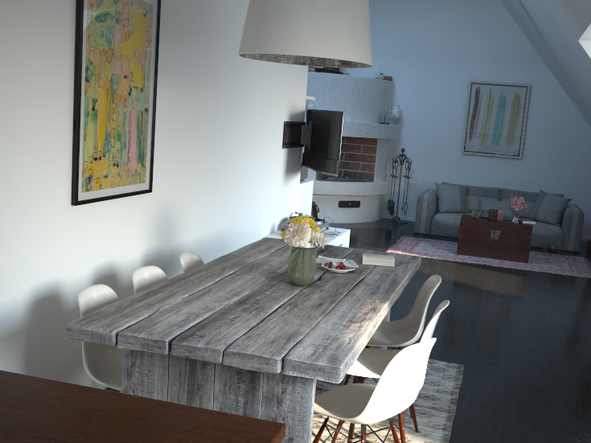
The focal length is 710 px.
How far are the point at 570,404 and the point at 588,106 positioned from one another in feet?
20.0

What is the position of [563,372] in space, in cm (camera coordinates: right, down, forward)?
(192, 108, 502)

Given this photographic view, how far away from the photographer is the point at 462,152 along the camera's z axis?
11.7 meters

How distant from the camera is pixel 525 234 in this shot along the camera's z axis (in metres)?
9.04

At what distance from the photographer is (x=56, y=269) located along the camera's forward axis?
3.66m

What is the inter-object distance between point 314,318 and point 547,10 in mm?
5572

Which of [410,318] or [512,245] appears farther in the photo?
[512,245]

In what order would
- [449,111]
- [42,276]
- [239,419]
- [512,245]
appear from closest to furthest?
[239,419] → [42,276] → [512,245] → [449,111]

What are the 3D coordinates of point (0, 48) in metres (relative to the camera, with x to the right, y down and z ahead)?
(-1.25, -0.73, 3.11)

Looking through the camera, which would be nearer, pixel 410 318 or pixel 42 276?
pixel 42 276

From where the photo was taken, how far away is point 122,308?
3.15m

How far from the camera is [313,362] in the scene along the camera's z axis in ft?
8.65

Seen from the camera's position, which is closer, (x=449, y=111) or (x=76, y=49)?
(x=76, y=49)

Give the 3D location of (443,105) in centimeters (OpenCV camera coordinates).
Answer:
(245, -192, 1173)

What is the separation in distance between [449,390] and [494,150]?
25.3 ft

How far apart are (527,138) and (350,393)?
906cm

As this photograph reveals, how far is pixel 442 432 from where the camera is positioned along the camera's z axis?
3.91 meters

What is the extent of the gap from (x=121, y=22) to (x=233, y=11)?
5.50 feet

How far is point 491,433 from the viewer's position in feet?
12.9

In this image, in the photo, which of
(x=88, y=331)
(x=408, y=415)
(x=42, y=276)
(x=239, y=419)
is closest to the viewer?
(x=239, y=419)

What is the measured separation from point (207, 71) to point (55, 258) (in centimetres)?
202

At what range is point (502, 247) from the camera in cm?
914

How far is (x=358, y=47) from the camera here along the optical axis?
137 inches
